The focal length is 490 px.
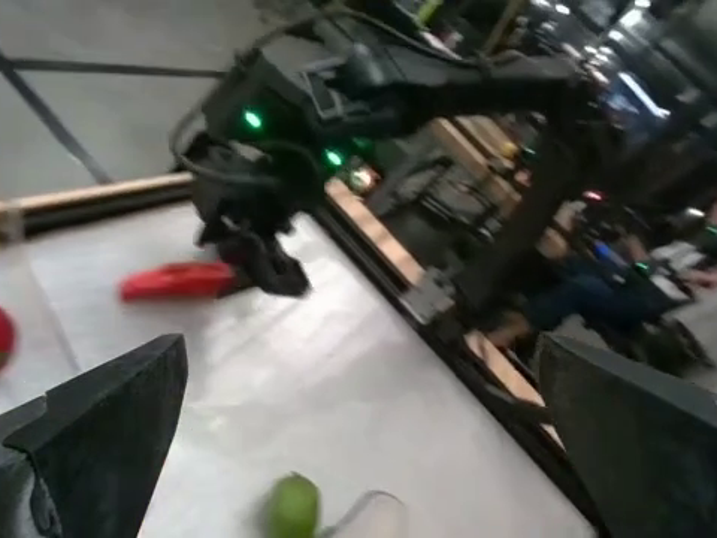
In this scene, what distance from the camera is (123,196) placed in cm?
52.0

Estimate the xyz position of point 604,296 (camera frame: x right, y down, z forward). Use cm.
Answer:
(113.7, 13.0, 235.3)

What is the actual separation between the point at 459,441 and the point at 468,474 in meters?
0.046

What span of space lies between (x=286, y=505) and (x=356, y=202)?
634 millimetres

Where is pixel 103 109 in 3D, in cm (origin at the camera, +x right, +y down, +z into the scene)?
(-118.5, -74.0, 214.9)

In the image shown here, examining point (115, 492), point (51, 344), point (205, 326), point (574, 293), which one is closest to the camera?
point (115, 492)

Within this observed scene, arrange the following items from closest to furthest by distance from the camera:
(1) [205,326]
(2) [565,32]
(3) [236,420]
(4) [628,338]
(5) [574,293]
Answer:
(3) [236,420] → (1) [205,326] → (5) [574,293] → (4) [628,338] → (2) [565,32]

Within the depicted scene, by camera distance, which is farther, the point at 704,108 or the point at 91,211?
the point at 704,108

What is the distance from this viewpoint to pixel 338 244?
80.0 cm

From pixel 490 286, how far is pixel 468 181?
5.065 ft

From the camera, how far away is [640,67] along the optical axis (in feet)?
14.087

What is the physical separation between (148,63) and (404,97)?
2808 mm

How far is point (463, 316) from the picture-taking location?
0.777 metres

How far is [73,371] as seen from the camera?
37.6 cm

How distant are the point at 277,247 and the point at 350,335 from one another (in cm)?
23.8

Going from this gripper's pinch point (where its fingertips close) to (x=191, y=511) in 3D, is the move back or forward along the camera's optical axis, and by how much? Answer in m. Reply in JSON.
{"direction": "forward", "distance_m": 0.260}

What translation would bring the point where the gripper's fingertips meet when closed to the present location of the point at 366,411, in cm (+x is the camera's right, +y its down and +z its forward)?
(0.8, 15.1, 47.3)

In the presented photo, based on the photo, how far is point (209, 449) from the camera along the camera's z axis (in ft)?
1.362

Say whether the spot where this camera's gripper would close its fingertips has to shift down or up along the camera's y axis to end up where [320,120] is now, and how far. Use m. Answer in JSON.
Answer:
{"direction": "up", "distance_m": 0.136}

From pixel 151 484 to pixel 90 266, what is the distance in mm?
428

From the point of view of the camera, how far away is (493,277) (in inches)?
26.98

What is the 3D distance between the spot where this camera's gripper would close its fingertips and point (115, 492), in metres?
0.056

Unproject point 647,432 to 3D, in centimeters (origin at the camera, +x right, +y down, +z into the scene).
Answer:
(4.5, 2.5, 7.8)

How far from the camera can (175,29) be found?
10.593ft

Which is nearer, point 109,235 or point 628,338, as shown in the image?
point 109,235

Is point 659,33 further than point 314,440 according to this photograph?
Yes

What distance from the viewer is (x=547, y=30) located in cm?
453.4
